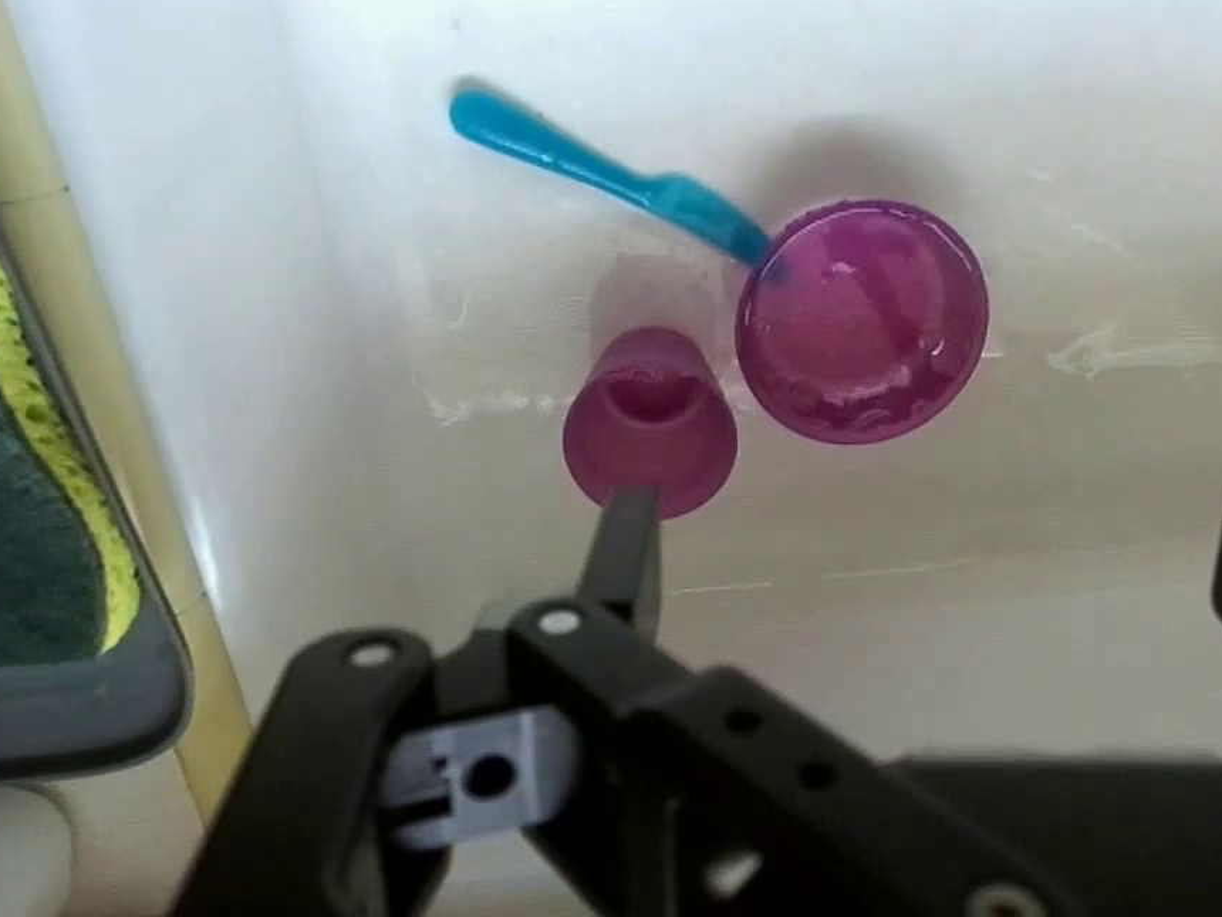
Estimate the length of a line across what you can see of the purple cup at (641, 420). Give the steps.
True size: about 8.0 cm
Opposite edges: (587, 381), (725, 481)
Size in the image = sqrt((725 - 587)^2 + (481 - 381)^2) = 170 px
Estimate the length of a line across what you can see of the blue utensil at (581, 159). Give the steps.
True size: about 15.8 cm
Opposite edges: (449, 98), (763, 245)
Size in the image = sqrt((763 - 449)^2 + (245 - 98)^2) = 347 px
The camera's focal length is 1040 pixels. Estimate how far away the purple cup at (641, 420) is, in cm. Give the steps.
Depth = focal length * true size / size in the image = 1040 * 8.0 / 170 = 48.9 cm
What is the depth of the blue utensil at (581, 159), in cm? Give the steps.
Depth = focal length * true size / size in the image = 1040 * 15.8 / 347 = 47.4 cm
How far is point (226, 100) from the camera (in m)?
0.391
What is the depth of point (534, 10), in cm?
45.6
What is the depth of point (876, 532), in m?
0.575
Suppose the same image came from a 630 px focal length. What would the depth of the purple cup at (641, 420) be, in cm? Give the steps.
Depth = focal length * true size / size in the image = 630 * 8.0 / 170 = 29.6 cm
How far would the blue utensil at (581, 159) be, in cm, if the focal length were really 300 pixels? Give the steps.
Depth = focal length * true size / size in the image = 300 * 15.8 / 347 = 13.7 cm
